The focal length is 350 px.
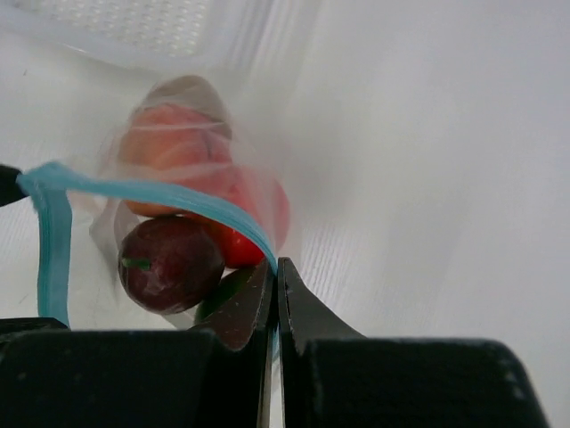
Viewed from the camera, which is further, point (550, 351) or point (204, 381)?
point (550, 351)

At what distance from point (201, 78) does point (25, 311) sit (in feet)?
0.944

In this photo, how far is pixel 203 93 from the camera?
13.60 inches

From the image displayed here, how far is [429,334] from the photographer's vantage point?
0.390m

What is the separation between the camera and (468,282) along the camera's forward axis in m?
0.396

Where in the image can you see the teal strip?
(169, 194)

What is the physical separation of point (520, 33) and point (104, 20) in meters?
0.456

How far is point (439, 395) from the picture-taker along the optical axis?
3.1 cm

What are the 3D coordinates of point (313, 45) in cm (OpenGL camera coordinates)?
(3.0, 18.3, -36.9)

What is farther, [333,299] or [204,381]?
[333,299]

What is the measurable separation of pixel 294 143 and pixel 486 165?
0.736ft

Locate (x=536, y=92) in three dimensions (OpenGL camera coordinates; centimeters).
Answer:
(29.5, 14.6, -40.4)

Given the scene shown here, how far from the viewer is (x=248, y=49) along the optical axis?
36.0 cm

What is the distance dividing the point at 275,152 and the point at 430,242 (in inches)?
7.83

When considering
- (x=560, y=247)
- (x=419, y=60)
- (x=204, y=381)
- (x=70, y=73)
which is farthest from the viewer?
(x=560, y=247)

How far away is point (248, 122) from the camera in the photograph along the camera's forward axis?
361 mm

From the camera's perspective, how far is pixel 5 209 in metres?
0.332

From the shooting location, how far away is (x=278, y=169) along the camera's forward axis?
1.201 ft
